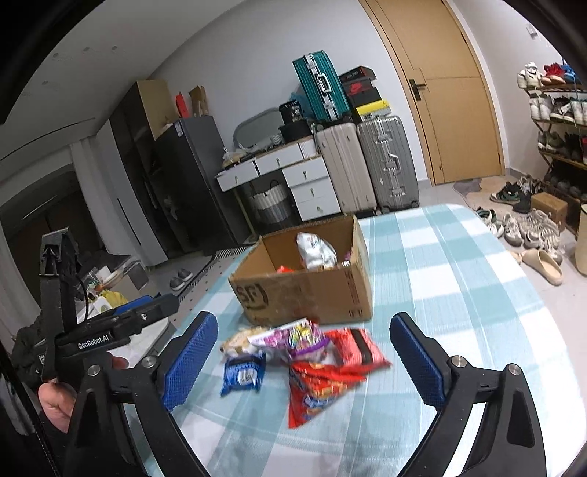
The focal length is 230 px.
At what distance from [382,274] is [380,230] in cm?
18.8

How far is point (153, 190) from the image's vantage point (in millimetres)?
2537

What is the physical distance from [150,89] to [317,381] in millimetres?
3520

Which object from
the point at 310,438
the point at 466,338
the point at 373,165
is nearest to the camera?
the point at 310,438

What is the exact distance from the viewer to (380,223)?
0.587m

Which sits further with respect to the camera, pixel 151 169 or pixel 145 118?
pixel 151 169

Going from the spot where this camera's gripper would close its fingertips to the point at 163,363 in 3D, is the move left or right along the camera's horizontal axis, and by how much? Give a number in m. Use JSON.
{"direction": "left", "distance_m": 0.053}

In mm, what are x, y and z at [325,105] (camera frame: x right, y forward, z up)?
(187, 1617, 1256)

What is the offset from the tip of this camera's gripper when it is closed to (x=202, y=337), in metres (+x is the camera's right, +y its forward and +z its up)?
(-0.047, -0.039, -0.001)

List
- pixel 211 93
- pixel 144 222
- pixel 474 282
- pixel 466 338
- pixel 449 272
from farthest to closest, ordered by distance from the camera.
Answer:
pixel 144 222, pixel 211 93, pixel 449 272, pixel 474 282, pixel 466 338

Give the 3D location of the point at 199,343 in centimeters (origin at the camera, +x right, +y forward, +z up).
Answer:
(-4.6, 8.6, -4.0)

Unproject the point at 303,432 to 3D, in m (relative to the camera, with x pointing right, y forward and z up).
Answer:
(-0.001, 0.191, -0.199)

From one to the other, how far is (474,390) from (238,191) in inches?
100.13

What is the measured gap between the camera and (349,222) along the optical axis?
40.8cm

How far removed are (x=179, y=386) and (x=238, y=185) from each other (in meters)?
2.286

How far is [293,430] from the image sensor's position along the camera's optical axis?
197 mm

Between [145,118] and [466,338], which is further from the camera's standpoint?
[145,118]

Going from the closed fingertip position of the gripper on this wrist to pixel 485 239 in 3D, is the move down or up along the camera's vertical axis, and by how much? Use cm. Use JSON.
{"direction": "up", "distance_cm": 6.6}

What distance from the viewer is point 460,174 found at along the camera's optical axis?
2.064 meters

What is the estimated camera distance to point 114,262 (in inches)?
55.76

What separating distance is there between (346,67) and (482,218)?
80.24 inches

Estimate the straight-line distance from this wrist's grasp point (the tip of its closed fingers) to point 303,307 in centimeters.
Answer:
19.9

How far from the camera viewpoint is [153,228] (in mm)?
2863

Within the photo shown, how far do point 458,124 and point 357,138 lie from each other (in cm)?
136.1

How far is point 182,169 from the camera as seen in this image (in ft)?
6.952

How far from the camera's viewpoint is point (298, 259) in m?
0.484

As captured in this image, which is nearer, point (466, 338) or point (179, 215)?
point (466, 338)
